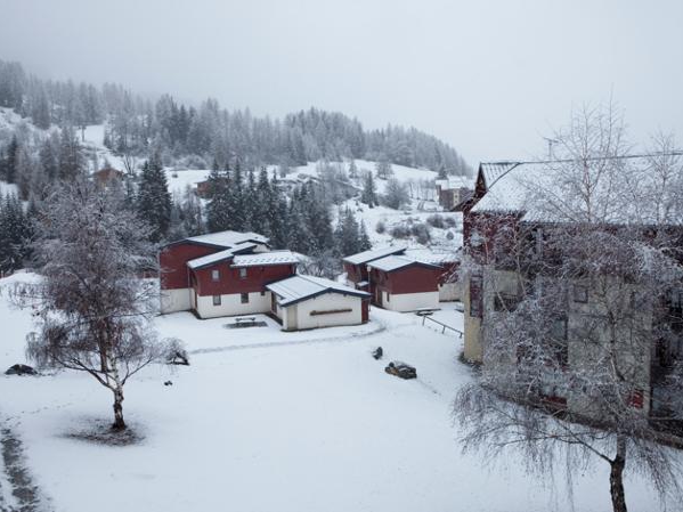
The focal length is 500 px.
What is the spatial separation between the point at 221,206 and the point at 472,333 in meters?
50.4

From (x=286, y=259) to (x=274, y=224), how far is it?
3067 cm

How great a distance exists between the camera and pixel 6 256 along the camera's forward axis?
62.0 m

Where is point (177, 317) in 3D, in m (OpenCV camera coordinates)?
(-14.36, 5.38, 43.92)

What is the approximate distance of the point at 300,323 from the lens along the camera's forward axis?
3863 centimetres

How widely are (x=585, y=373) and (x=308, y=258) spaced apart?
5566cm

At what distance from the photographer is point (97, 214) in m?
17.4

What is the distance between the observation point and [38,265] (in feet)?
59.2

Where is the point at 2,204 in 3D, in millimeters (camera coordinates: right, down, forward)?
(-48205, -7298, 71591)

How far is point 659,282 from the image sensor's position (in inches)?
431

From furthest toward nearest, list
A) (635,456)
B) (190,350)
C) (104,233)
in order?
(190,350), (104,233), (635,456)

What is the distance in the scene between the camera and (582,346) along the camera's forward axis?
1265 cm

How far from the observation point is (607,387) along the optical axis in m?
11.2

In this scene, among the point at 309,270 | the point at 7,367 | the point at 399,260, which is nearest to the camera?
the point at 7,367

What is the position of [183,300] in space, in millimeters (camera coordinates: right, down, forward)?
(-14711, 4127, 46609)

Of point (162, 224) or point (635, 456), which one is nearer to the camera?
point (635, 456)

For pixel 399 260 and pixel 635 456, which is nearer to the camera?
pixel 635 456

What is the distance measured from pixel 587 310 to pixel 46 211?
692 inches

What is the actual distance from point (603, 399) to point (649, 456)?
5.23 ft

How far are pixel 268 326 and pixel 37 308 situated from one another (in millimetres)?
22266

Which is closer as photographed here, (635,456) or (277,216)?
(635,456)

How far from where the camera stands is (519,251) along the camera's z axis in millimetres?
12939

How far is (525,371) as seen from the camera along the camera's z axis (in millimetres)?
12009
